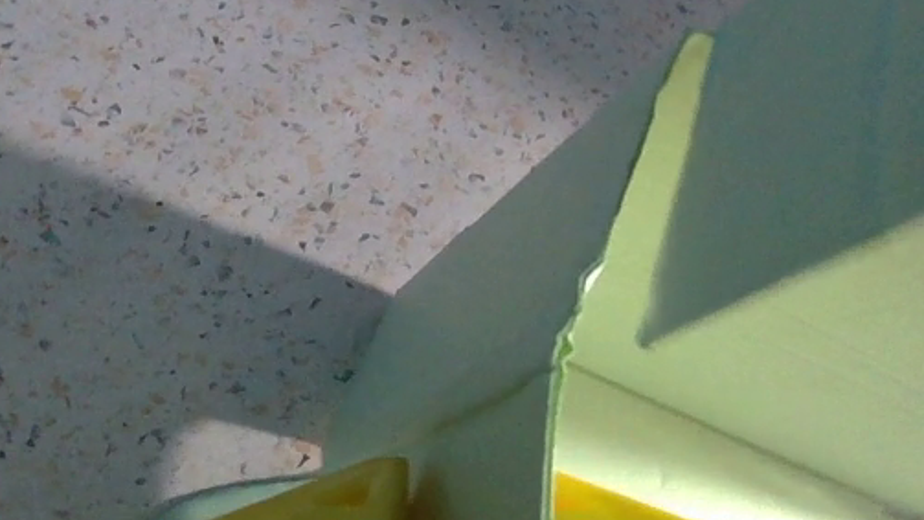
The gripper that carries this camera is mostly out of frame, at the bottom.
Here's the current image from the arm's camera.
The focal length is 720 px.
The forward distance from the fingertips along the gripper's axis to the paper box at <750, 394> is 2.6 in.
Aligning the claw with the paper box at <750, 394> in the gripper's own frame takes 2.7 in to the right and 1.4 in down.
